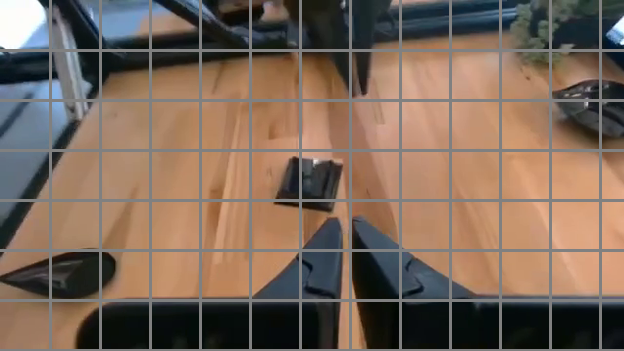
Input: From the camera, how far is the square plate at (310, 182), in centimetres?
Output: 33.9
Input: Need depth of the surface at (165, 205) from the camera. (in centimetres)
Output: 34.4
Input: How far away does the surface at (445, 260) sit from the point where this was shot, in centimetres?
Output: 27.9
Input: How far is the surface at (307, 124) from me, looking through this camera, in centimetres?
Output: 39.9
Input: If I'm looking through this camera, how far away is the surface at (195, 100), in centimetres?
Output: 44.9
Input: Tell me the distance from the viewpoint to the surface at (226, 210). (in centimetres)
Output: 33.3
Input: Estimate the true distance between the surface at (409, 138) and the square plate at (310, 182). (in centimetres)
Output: 12.8
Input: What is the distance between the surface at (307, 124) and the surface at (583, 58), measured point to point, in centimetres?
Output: 38.3
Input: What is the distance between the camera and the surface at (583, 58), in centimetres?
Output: 42.0
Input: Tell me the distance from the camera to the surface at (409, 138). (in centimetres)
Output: 36.8
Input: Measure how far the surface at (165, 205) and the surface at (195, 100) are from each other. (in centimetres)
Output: 17.5
